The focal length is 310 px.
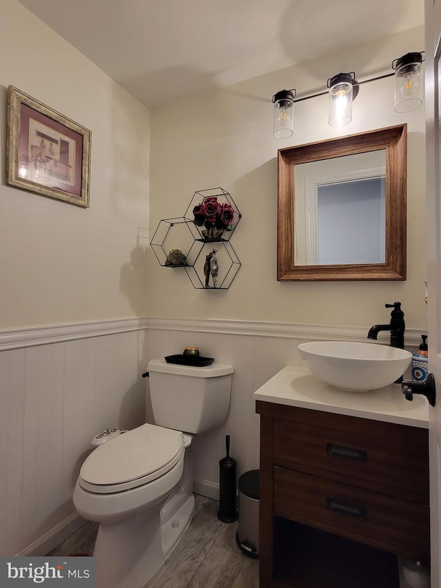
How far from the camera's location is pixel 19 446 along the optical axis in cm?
130

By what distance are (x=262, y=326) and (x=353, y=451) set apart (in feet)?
2.53

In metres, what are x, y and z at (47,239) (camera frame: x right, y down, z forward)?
(-0.82, -0.26, 1.44)

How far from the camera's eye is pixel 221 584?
1239mm

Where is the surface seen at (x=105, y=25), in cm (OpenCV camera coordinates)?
(-54, -126, 143)

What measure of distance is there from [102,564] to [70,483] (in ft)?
1.50

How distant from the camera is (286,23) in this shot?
1.41 m

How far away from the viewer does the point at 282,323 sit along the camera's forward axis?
5.36 feet

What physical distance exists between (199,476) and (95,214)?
64.4 inches

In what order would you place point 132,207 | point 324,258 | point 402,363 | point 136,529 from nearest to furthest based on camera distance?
1. point 402,363
2. point 136,529
3. point 324,258
4. point 132,207

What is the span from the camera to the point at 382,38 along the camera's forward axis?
145 cm

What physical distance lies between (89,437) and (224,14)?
2159 millimetres

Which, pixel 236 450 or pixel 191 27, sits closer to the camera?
pixel 191 27

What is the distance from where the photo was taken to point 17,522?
1.28 metres

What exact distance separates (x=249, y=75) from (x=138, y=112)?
74cm

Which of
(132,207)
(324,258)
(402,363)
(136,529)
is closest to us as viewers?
(402,363)

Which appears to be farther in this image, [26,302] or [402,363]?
[26,302]

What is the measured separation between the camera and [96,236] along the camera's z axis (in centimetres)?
170

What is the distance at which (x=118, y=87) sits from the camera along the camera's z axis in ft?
6.00

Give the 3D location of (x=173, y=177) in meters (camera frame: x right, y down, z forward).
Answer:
(-0.30, -0.76, 1.99)

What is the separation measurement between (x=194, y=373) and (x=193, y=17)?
5.55 feet

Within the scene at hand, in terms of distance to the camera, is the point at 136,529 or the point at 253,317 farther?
the point at 253,317

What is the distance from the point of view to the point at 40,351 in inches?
54.9
